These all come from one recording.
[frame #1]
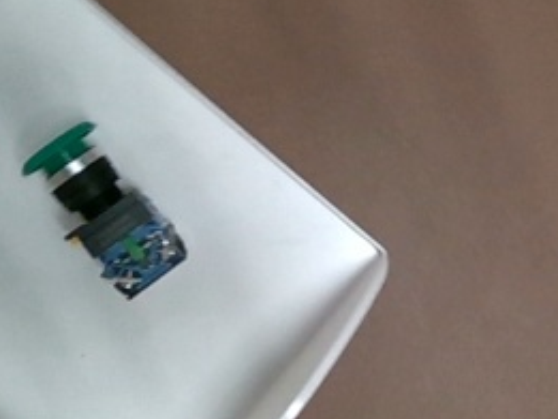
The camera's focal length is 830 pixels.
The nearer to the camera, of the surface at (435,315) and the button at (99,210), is the button at (99,210).
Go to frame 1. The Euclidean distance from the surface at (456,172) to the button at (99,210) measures 21 cm.
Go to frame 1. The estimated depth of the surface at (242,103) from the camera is 48 cm.
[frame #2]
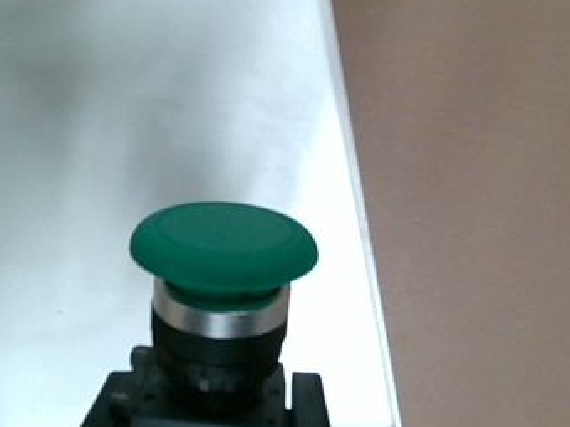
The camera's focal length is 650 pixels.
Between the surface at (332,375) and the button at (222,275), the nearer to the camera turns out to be the button at (222,275).
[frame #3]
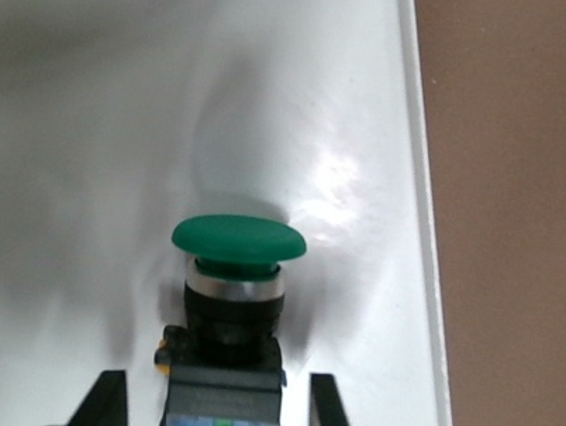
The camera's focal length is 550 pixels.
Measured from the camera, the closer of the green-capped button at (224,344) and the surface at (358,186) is the green-capped button at (224,344).
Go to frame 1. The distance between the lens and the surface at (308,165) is 49 cm.
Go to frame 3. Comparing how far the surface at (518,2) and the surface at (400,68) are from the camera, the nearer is the surface at (400,68).
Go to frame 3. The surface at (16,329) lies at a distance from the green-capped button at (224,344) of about 8 cm.
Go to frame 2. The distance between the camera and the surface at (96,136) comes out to 27 cm.
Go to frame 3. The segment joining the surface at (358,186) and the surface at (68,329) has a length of 11 cm.
